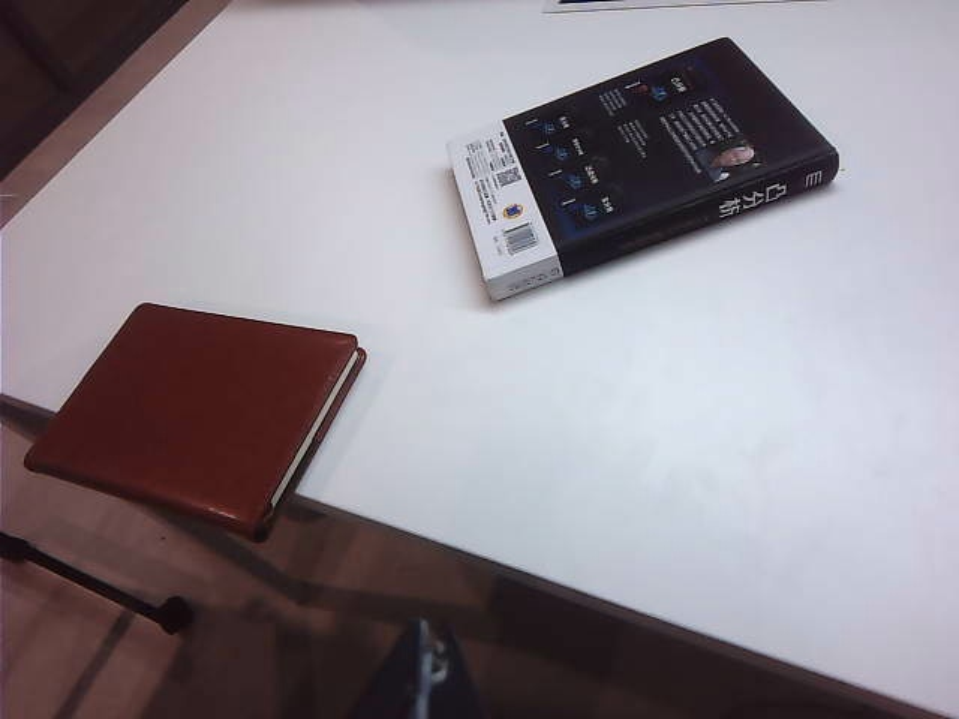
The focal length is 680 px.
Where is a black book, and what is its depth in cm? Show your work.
Location: (684, 143)
Opposite edges: (468, 218), (793, 105)
Span in pixels = sqrt((793 - 468)^2 + (218 - 105)^2) = 344 px
Actual span ≈ 24.4 cm
Distance = focal length * actual span / span in pixels = 680 * 24.4 / 344 = 48.2 cm
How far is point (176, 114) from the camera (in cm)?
80.1
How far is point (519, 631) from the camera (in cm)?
110.0
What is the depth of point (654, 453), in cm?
38.4
